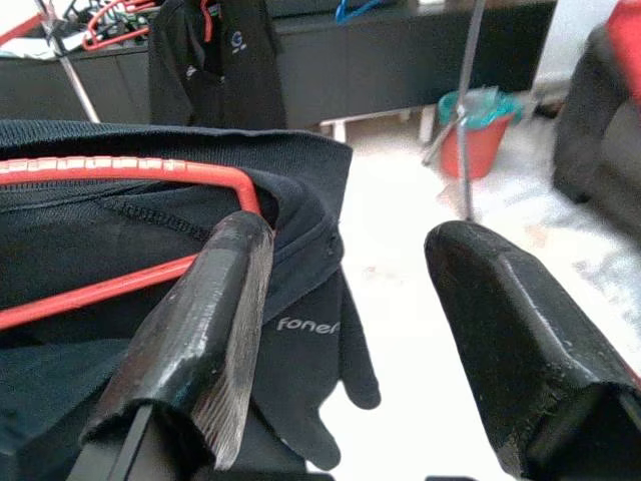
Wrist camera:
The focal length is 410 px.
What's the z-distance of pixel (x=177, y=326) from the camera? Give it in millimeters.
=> 61 mm
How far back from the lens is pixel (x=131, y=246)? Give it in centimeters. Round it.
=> 18 cm
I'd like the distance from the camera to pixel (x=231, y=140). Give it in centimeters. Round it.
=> 19 cm
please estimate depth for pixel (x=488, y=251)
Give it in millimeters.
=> 77 mm
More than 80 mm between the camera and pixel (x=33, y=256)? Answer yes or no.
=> yes
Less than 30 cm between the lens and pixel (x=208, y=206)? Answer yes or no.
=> yes
